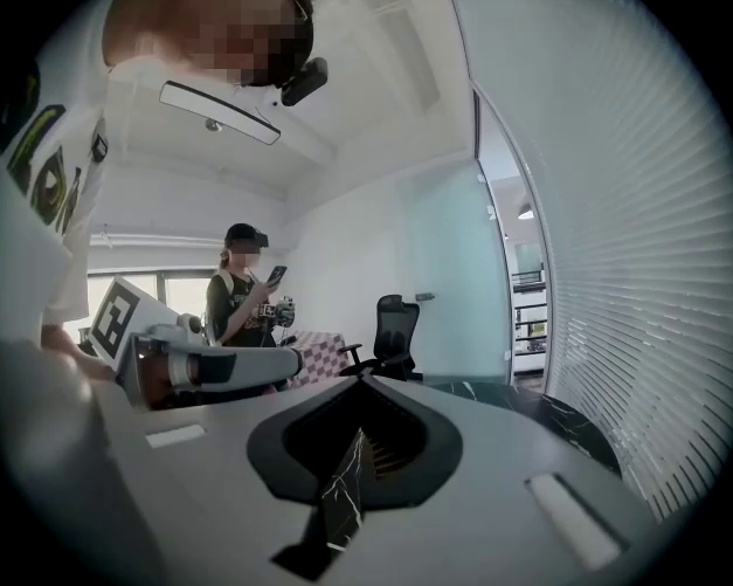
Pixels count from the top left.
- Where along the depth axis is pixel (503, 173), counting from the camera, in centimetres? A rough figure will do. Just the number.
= 142
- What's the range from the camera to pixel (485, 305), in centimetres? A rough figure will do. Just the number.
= 155
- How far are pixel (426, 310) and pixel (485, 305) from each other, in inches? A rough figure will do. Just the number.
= 24
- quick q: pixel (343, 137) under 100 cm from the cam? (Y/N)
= N
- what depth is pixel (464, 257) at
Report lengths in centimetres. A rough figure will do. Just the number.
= 159
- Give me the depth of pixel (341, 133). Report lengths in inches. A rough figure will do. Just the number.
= 81
